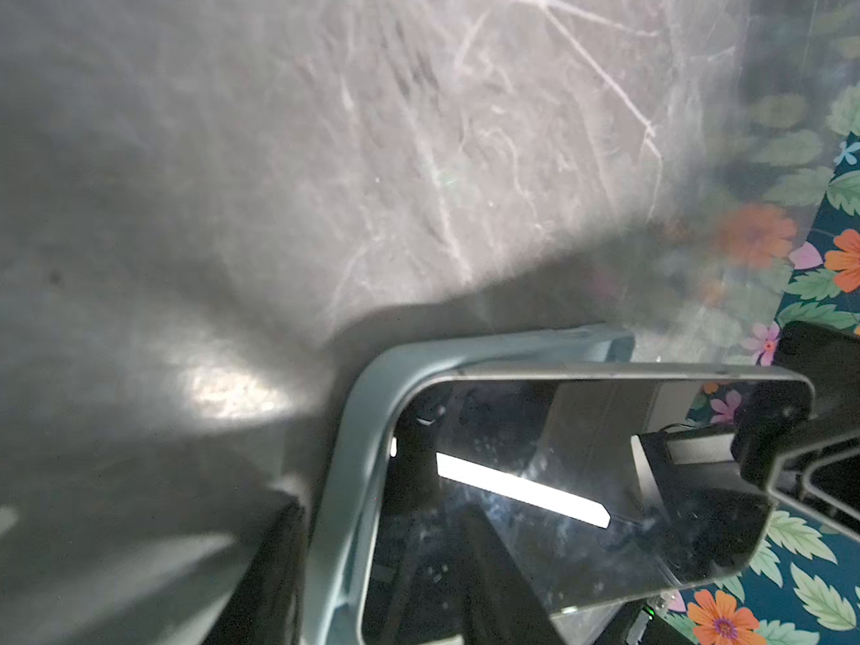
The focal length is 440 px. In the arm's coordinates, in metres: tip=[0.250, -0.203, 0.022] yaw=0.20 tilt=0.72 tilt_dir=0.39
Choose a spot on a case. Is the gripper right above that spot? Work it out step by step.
Case: pixel (352, 496)
Where the gripper would land: (341, 493)
Gap right in the image: about -0.005 m, after correcting for the viewing angle (in raw pixels, the point is right of the landing spot)
Gap up in the image: about 0.010 m
Image right, in the arm's axes = (cos(yaw), sin(yaw)) = (cos(0.20), sin(0.20)) = (0.980, 0.199)
Image up, in the arm's axes = (-sin(yaw), cos(yaw)) = (-0.199, 0.980)
Move = gap right * image right + gap up * image up = -0.005 * (0.980, 0.199) + 0.010 * (-0.199, 0.980) = (-0.007, 0.009) m
New position = tip + move = (0.250, -0.203) + (-0.007, 0.009) = (0.243, -0.194) m
Length of the move = sqrt((-0.007)^2 + 0.009^2) = 0.011 m
Lined up (within 0.02 m)? 0.011 < 0.02, so yes
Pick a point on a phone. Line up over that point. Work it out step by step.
Phone: pixel (567, 496)
Where the gripper would land: (341, 493)
Gap right in the image: about 0.049 m
Gap up in the image: about -0.010 m
Image right, in the arm's axes = (cos(yaw), sin(yaw)) = (cos(0.20), sin(0.20)) = (0.980, 0.199)
Image up, in the arm's axes = (-sin(yaw), cos(yaw)) = (-0.199, 0.980)
Move = gap right * image right + gap up * image up = 0.049 * (0.980, 0.199) + (-0.010) * (-0.199, 0.980) = (0.050, 0.000) m
New position = tip + move = (0.250, -0.203) + (0.050, 0.000) = (0.300, -0.203) m
Length of the move = sqrt(0.050^2 + 0.000^2) = 0.050 m
Lined up already (within 0.02 m)? 0.050 >= 0.02, so no
